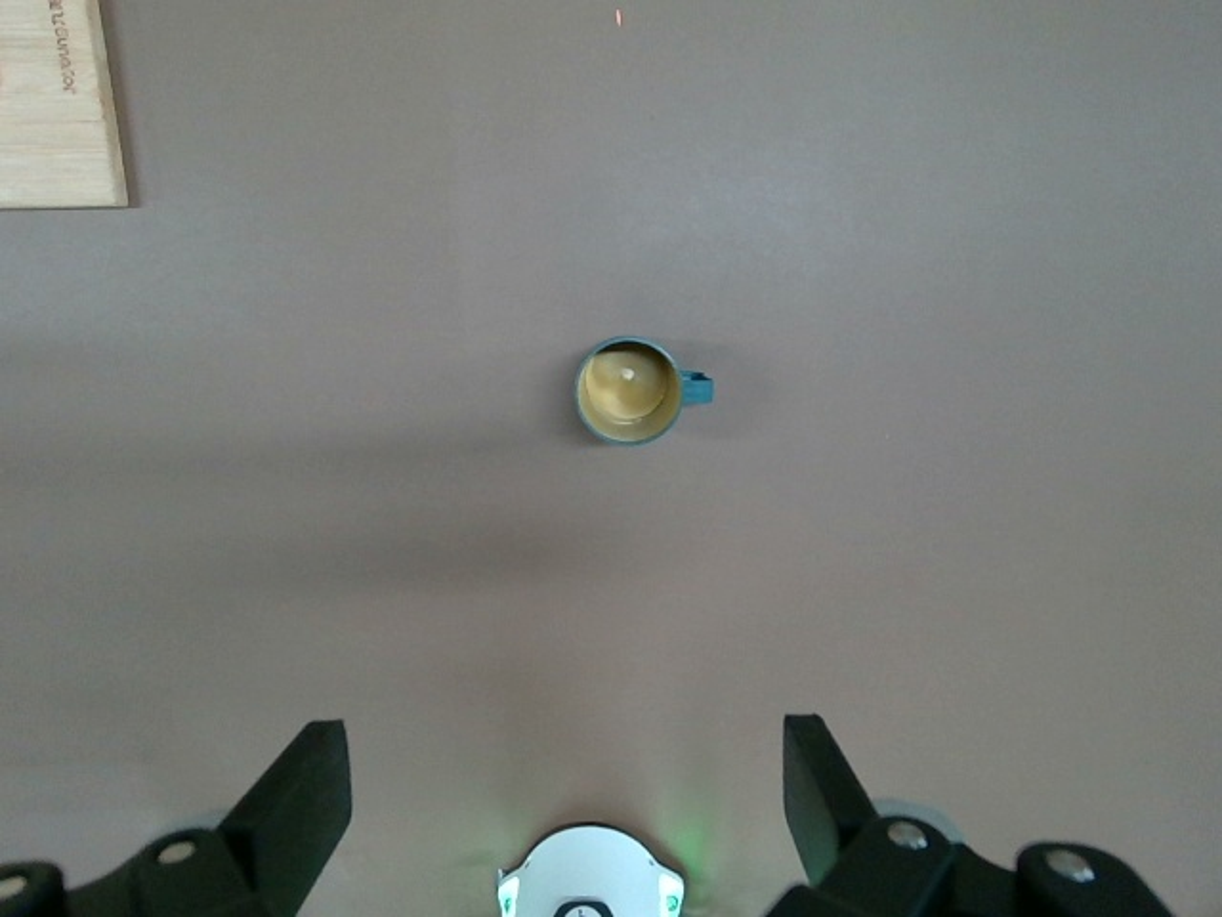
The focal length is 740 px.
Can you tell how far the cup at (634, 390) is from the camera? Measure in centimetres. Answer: 64.5
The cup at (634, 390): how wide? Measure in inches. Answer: 3.6
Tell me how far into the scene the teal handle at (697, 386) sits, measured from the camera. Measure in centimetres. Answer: 61.7
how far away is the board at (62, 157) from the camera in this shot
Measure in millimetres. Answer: 603
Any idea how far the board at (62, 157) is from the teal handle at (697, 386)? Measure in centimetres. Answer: 55.7
